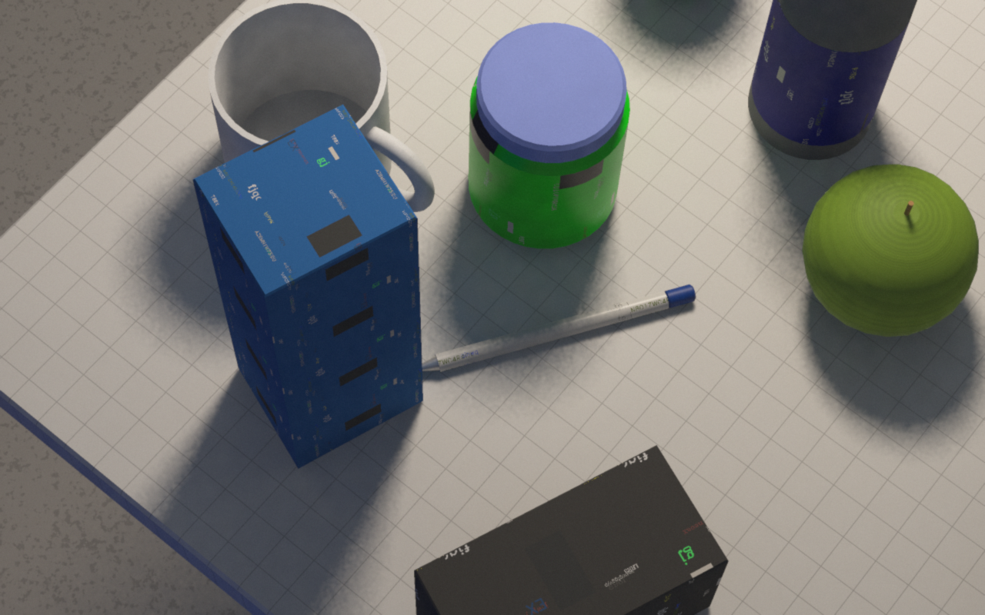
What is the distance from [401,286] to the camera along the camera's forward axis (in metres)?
0.852

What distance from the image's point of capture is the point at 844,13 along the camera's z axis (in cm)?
92.8

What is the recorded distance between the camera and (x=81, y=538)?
71.86 inches

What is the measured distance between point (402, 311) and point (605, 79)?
0.157 metres

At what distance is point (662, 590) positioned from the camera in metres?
0.870

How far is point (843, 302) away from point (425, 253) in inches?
8.31

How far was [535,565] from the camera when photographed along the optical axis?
2.866ft

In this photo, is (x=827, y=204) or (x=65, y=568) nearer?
(x=827, y=204)

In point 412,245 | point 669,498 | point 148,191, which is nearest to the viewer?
point 412,245

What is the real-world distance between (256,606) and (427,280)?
0.186 meters

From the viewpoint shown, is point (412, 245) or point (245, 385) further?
point (245, 385)

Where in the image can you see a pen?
(560, 329)

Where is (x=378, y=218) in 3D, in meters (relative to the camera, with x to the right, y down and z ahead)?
(-0.046, -0.036, 0.804)

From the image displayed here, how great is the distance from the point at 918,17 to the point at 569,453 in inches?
12.50

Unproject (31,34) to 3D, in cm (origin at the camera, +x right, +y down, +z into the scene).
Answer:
(-47.1, -27.9, 205.0)

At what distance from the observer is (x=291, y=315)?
0.816m

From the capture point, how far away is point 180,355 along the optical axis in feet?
3.247

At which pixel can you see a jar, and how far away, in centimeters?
(547, 134), 92.8 centimeters

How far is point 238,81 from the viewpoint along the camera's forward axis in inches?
39.65
